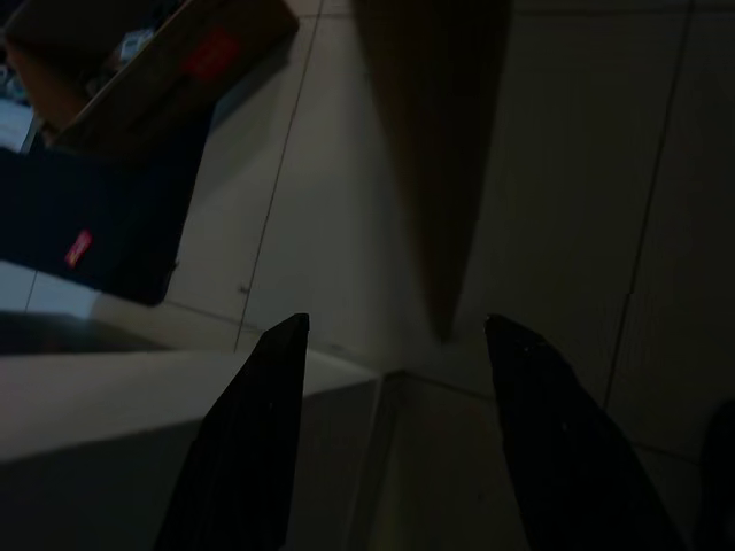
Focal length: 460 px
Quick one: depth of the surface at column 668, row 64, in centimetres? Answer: Roughly 63.1 cm.
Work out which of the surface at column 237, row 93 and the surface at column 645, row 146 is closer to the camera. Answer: The surface at column 645, row 146.
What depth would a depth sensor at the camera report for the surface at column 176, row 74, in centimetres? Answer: Roughly 79.5 cm.
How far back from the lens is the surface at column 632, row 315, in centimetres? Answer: Roughly 61.6 cm.
